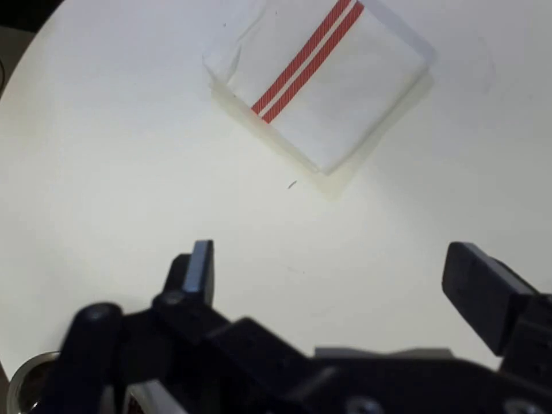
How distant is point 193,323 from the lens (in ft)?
0.339

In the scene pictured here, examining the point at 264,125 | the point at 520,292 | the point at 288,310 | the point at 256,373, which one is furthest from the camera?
the point at 288,310

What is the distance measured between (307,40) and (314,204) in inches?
6.70

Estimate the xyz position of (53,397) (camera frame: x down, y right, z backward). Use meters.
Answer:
(0.036, -0.042, -0.077)

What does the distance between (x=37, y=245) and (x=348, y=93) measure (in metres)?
0.427

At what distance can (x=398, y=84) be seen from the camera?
423 millimetres

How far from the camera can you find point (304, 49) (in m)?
0.417

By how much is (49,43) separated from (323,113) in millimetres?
315

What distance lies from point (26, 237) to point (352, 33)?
18.15 inches

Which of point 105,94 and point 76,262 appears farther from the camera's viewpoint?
point 76,262

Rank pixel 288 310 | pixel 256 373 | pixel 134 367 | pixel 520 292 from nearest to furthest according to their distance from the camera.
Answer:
pixel 256 373 → pixel 134 367 → pixel 520 292 → pixel 288 310

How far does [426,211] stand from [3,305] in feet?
1.833

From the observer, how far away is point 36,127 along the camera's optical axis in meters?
0.487

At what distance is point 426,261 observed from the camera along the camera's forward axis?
0.473m

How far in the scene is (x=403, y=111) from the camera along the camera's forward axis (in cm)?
43.5

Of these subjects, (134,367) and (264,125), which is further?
(264,125)

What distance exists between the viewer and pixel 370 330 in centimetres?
50.4

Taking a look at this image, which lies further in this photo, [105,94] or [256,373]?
[105,94]

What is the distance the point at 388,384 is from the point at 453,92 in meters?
0.397

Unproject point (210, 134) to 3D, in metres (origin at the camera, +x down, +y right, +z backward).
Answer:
(-0.081, -0.073, -0.463)

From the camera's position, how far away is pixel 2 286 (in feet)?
1.807

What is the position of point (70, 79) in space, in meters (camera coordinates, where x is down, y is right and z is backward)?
(-0.146, -0.234, -0.466)

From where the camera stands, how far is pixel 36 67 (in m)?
0.468
